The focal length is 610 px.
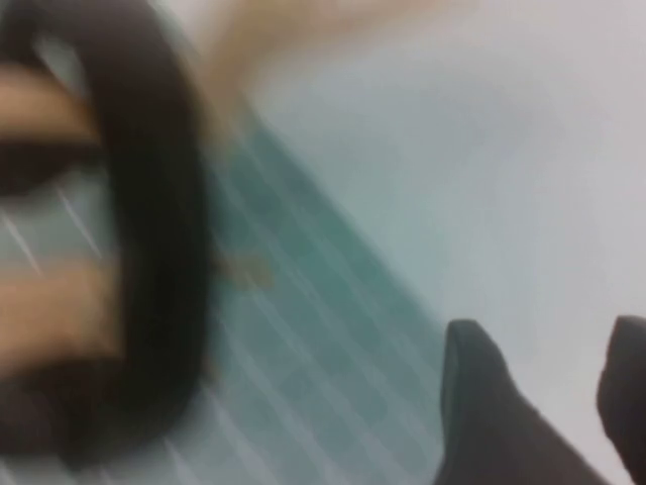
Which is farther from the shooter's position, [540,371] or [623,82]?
[540,371]

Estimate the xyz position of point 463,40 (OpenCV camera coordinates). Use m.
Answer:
(0.098, -0.137, 0.404)

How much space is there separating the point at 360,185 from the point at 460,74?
0.100 meters

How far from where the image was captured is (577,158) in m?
0.376

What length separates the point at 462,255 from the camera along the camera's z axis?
438 mm

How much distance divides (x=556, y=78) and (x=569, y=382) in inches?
8.61

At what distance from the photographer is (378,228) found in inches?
17.43

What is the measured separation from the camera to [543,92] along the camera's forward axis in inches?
14.77

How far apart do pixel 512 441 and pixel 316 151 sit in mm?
377

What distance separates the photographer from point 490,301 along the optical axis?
442 mm

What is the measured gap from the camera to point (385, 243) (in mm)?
444

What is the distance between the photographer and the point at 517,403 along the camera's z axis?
0.083m

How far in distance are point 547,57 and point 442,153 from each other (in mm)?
90

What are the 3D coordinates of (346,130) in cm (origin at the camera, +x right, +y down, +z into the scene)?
(2.3, -8.5, 43.5)

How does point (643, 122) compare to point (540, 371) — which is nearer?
point (643, 122)

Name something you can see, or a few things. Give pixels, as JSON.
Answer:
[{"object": "blurred headband", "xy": [152, 202]}]

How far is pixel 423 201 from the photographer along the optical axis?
1.428 feet
